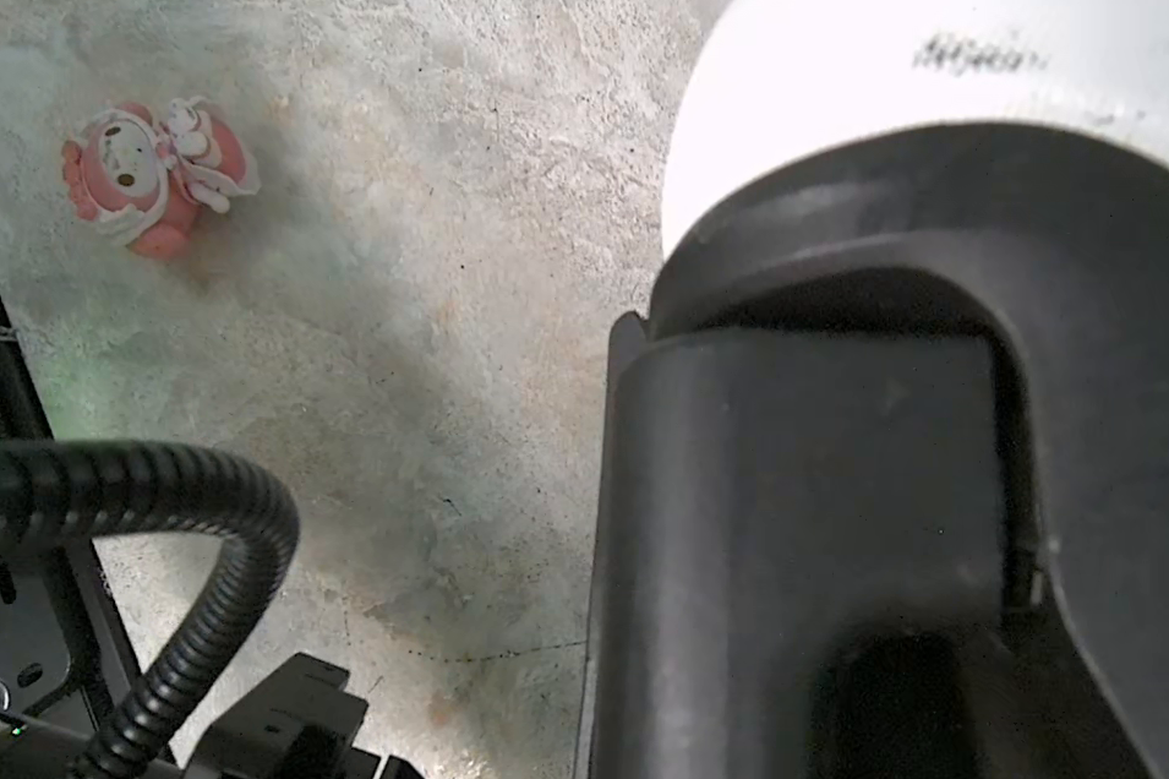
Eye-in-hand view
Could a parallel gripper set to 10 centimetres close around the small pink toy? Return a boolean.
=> true
